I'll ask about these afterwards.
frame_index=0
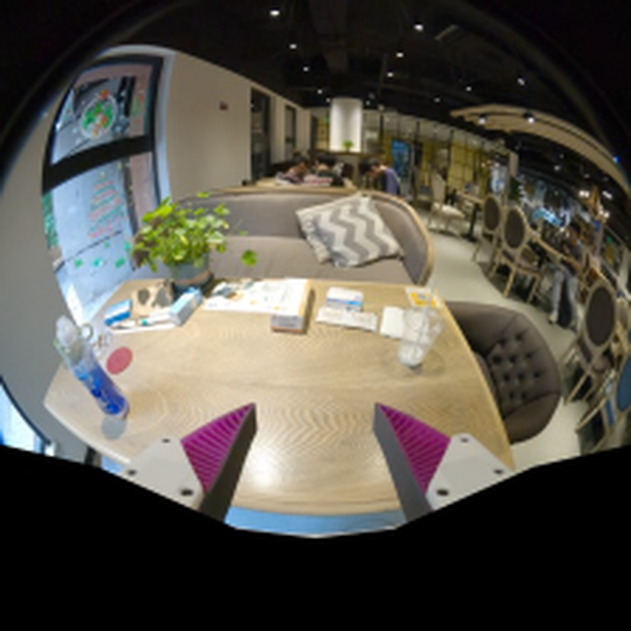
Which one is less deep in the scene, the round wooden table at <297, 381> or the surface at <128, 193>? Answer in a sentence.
The round wooden table at <297, 381> is closer.
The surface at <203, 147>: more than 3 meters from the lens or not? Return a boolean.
false
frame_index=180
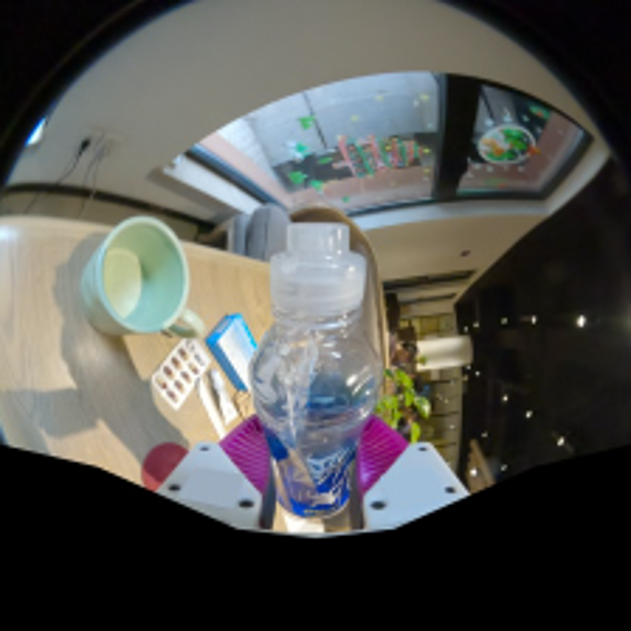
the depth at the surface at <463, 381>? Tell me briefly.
5.3 meters, roughly.
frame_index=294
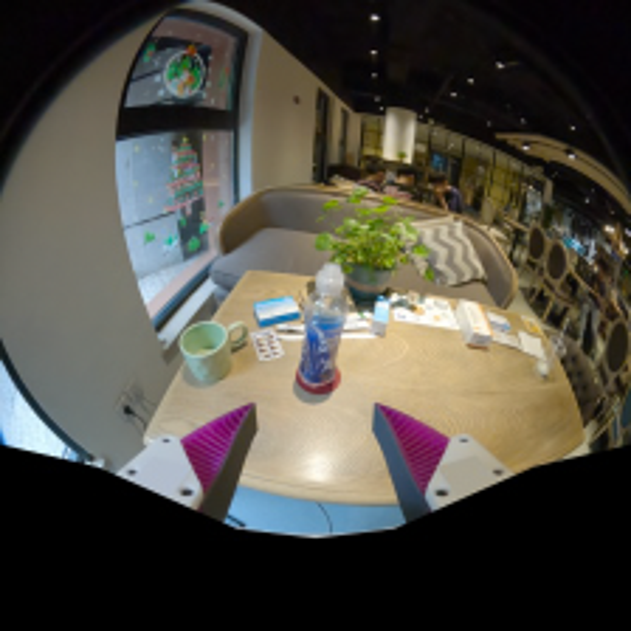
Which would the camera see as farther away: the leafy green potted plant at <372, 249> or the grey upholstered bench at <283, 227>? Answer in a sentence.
It would be the grey upholstered bench.
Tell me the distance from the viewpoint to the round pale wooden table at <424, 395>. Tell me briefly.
0.5 meters.
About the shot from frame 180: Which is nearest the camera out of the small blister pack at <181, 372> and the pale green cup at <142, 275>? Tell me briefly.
Should be the pale green cup.
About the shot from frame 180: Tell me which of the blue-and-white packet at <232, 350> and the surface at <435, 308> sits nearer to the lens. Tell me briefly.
the blue-and-white packet at <232, 350>
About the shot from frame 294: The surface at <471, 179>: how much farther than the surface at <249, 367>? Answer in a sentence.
It's 4.2 meters deeper.
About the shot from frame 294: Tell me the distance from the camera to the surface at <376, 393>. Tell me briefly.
Estimated at 0.5 meters.
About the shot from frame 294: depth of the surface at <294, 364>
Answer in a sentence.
I'd estimate 0.5 meters.
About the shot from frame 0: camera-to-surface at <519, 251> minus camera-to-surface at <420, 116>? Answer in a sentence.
Depth difference is -2.2 meters.
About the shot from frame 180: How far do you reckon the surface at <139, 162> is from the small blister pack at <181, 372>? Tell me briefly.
Around 0.7 meters, point to point.
